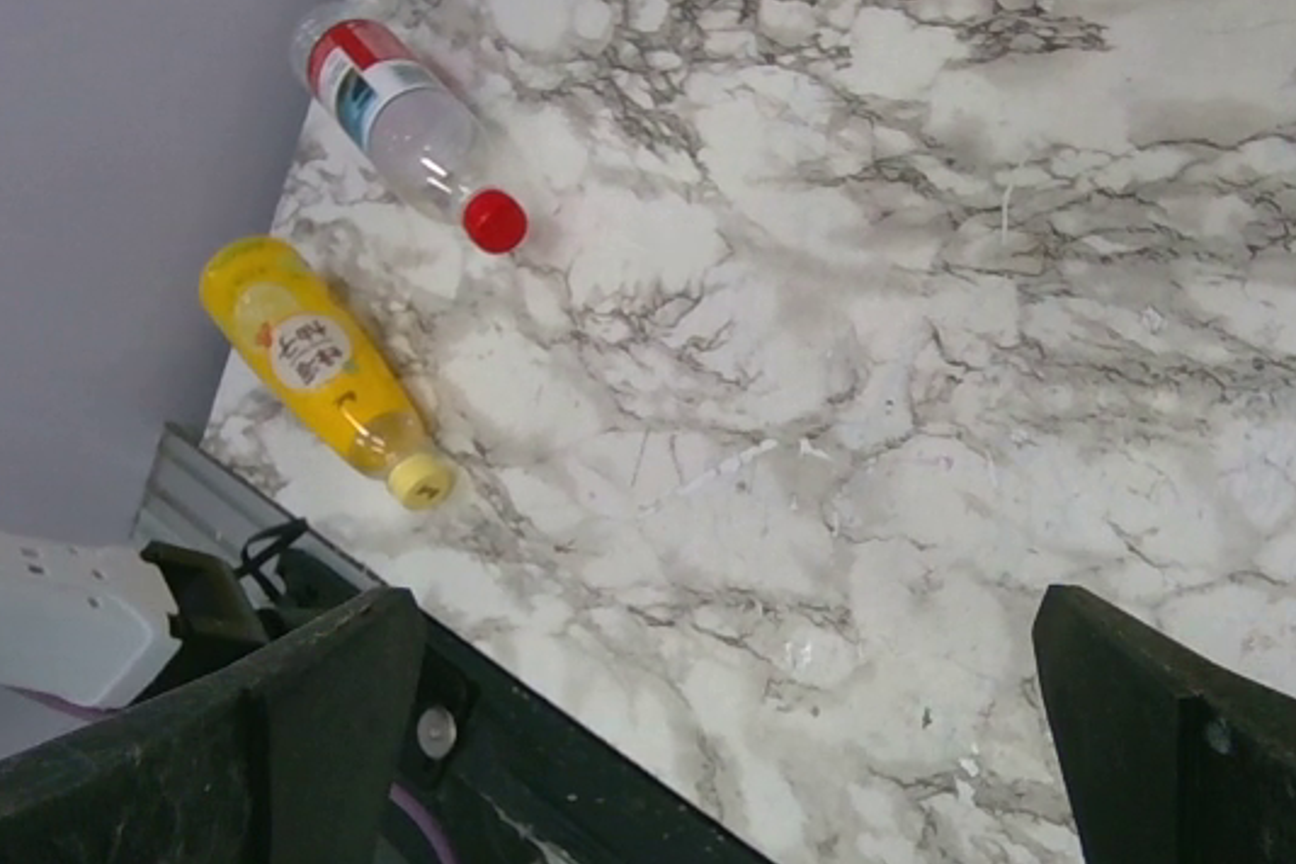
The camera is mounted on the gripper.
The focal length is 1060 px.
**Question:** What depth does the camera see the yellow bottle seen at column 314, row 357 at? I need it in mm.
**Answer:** I'd say 604 mm.

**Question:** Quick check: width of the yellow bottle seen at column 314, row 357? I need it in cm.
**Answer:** Somewhere near 5.6 cm.

